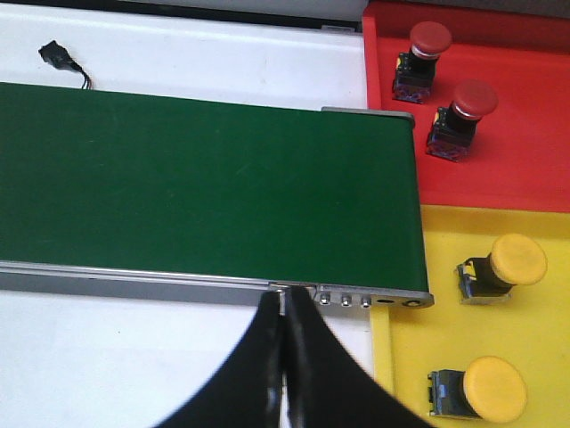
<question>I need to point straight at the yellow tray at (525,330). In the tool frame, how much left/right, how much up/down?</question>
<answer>Right: 7.6 inches, down: 5.9 inches.</answer>
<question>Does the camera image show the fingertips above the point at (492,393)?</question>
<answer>Yes.</answer>
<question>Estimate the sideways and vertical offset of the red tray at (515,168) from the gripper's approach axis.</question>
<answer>Right: 8.8 inches, down: 1.9 inches.</answer>
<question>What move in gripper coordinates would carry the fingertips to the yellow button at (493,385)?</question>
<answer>Right: 4.8 inches, down: 4.9 inches, forward: 4.5 inches.</answer>
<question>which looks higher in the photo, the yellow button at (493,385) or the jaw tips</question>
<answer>The jaw tips.</answer>
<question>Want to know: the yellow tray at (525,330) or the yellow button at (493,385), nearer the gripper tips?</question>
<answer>The yellow button.</answer>
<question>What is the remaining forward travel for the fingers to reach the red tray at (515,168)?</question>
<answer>About 12.6 inches.</answer>
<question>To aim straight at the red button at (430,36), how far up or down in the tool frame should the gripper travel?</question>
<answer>Up: 2.9 inches.</answer>
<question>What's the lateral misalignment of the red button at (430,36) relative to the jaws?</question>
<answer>Right: 5.1 inches.</answer>
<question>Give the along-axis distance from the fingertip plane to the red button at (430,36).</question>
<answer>About 13.1 inches.</answer>
